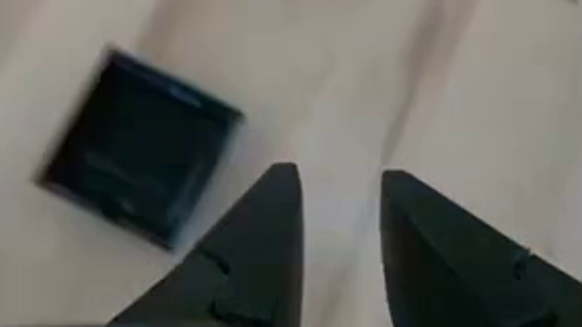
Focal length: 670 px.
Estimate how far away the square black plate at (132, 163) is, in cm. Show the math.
Physical size ~ 6.0 cm
Edges: (105, 215), (173, 79)
Apparent size = sqrt((173 - 105)**2 + (215 - 79)**2) = 152 px
Distance = focal length * physical size / apparent size = 670 * 6.0 / 152 = 26.4 cm
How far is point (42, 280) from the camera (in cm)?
26.3
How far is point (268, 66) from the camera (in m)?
0.29
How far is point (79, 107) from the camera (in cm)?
26.4
